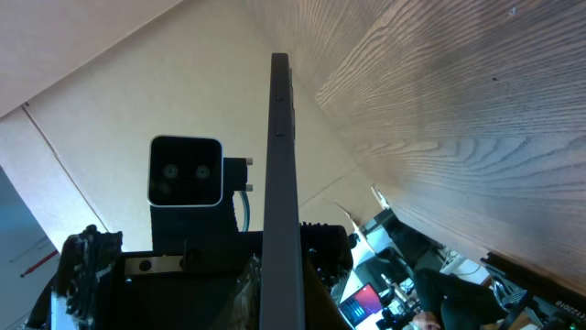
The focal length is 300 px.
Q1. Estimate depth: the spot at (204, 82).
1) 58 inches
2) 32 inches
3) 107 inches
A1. 2)

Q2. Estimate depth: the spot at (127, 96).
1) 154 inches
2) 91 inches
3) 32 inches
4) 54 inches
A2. 3)

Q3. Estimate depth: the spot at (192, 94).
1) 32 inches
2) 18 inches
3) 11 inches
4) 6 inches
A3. 1)

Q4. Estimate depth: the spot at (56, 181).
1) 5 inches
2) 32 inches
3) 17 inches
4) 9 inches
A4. 2)

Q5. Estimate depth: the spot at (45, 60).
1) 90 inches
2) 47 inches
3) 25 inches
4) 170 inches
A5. 3)

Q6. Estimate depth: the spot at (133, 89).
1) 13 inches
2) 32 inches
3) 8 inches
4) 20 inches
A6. 2)

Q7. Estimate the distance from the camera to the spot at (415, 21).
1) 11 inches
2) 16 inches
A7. 1)

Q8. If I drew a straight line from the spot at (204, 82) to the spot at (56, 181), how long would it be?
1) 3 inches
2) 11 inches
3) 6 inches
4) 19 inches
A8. 4)

